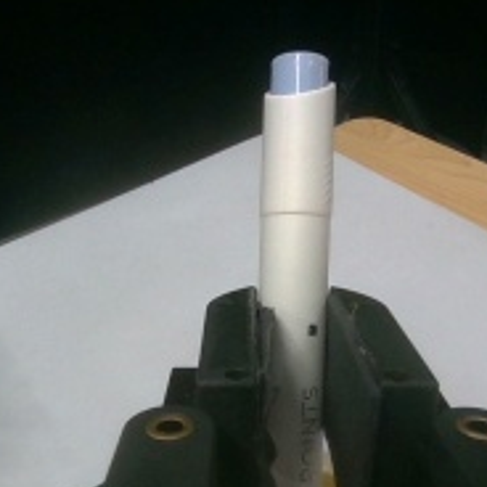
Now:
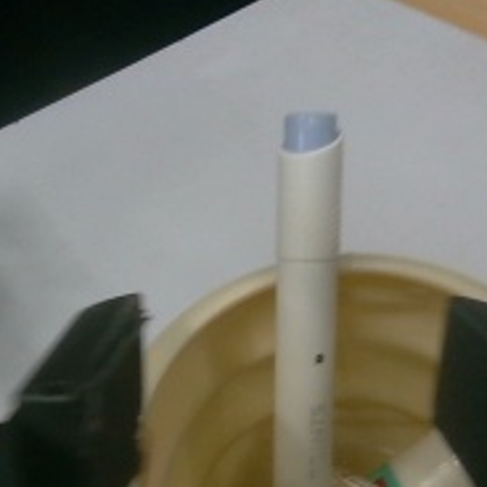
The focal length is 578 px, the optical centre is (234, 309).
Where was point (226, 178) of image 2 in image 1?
[188, 321]
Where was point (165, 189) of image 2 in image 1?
[128, 329]
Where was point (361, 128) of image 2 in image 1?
hidden
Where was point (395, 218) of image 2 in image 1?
hidden
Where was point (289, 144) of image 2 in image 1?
moved
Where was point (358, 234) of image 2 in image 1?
hidden
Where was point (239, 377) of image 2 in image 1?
out of view
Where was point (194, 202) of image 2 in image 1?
[156, 344]
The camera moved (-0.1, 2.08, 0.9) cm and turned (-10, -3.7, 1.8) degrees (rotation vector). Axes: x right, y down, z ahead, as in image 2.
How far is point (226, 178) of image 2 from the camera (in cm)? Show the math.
In image 1: (188, 321)
Lens distortion: small
Without the rotation = (188, 321) rotated by (10, 3.7, -1.8) degrees = (224, 220)
Shift in y = 220 - 178 = 42 px
Pixels from centre = 220 - 309 = -89 px
Depth = (focal length * move down - pixels from centre * move ahead) / shift = (578 * 2.08 - (-89) * 0.9) / 42 = (1202.24 - (-80.1)) / 42 = 1282.34 / 42 = 30.5 cm
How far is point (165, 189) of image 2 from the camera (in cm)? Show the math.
In image 1: (128, 329)
Lens distortion: small
Without the rotation = (128, 329) rotated by (10, 3.7, -1.8) degrees = (165, 231)
Shift in y = 231 - 189 = 42 px
Pixels from centre = 231 - 309 = -78 px
Depth = (focal length * move down - pixels from centre * move ahead) / shift = (578 * 2.08 - (-78) * 0.9) / 42 = (1202.24 - (-70.2)) / 42 = 1272.44 / 42 = 30.3 cm
